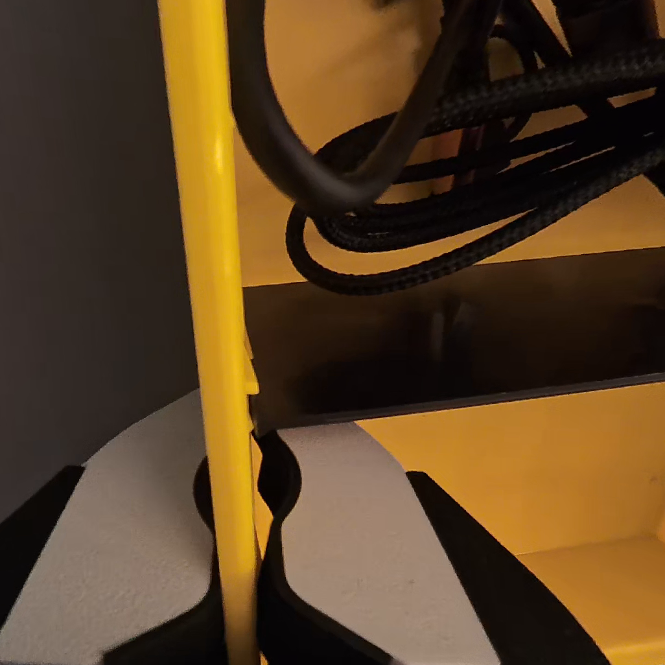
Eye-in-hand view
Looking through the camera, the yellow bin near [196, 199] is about 6.0 centimetres away.
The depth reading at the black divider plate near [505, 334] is 12.7 centimetres.
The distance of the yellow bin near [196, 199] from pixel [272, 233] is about 9.3 centimetres.
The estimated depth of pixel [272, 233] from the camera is 15.2 centimetres.
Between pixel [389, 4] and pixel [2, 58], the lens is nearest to pixel [2, 58].
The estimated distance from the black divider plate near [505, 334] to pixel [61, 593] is 10.4 centimetres.
